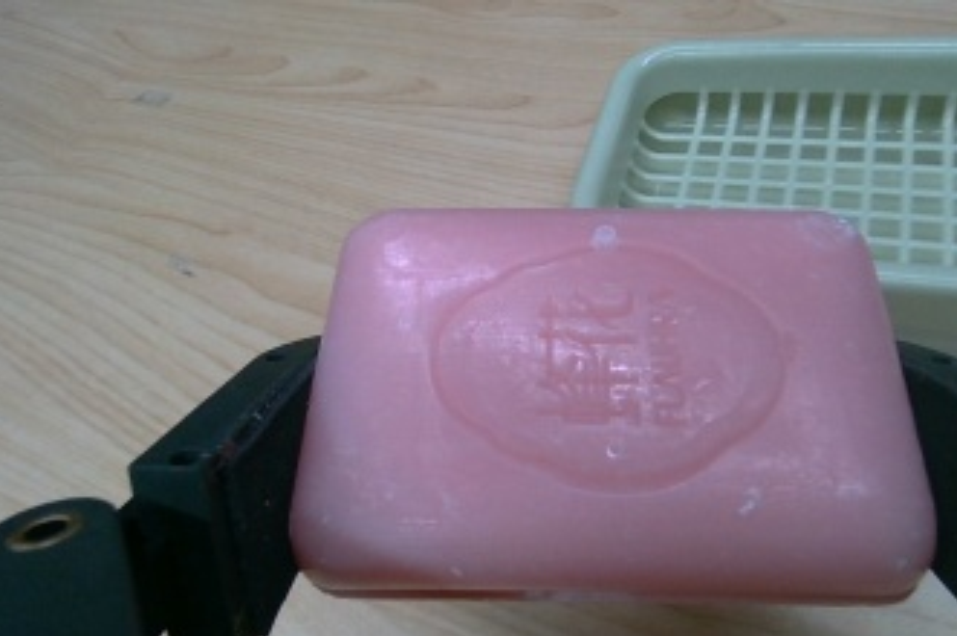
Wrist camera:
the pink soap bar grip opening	47mm
